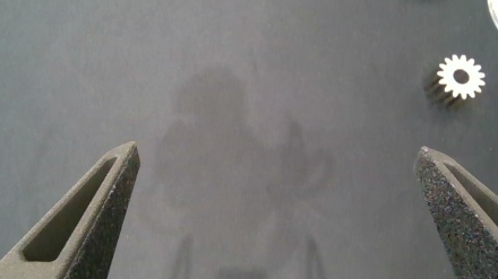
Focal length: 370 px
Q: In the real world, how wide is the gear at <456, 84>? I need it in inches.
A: 1.5 inches
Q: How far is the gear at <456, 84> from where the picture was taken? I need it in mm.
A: 316 millimeters
